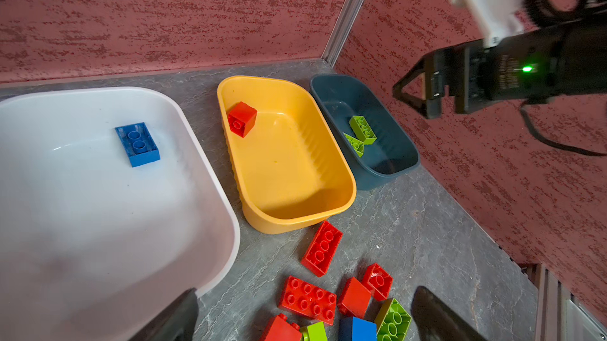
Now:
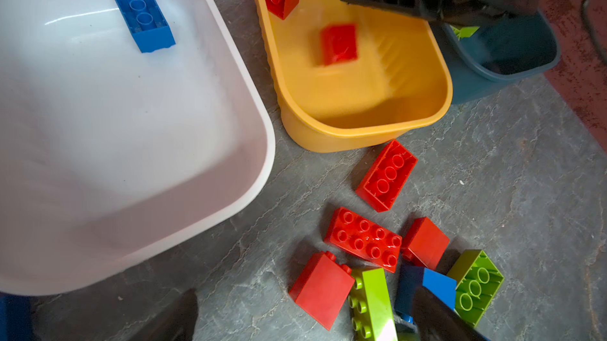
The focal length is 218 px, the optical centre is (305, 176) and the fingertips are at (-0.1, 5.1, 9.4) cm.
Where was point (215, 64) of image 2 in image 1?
[191, 173]
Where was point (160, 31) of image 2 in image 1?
[151, 153]
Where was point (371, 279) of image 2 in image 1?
[314, 332]
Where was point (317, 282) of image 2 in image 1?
[272, 340]
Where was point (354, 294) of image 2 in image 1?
out of view
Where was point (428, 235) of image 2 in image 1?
[356, 291]
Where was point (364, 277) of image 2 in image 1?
[308, 331]
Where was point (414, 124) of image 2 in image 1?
[335, 211]
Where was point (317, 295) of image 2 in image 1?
out of view
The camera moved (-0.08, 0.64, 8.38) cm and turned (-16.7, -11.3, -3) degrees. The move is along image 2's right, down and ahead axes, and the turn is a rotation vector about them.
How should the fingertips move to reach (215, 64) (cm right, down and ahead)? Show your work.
Match in image 1: (191, 173)
Lens distortion: small, but non-square pixels can throw off triangulation
Estimated depth ≈ 21.7 cm
Right of the camera ≈ -9.0 cm
Down from the camera ≈ -10.4 cm
Offset = (right, down, depth) − fingertips = (-9.0, -10.4, 21.7) − (-0.1, 5.1, 9.4) = (-8.9, -15.5, 12.3) cm
Is that point where the fingertips would close? no
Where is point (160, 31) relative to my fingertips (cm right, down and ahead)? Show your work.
Match in image 1: (151, 153)
Lens distortion: small, but non-square pixels can throw off triangulation
Estimated depth ≈ 19.8 cm
Right of the camera ≈ -13.2 cm
Down from the camera ≈ -12.4 cm
Offset = (right, down, depth) − fingertips = (-13.2, -12.4, 19.8) − (-0.1, 5.1, 9.4) = (-13.1, -17.5, 10.4) cm
Is that point where the fingertips would close? no
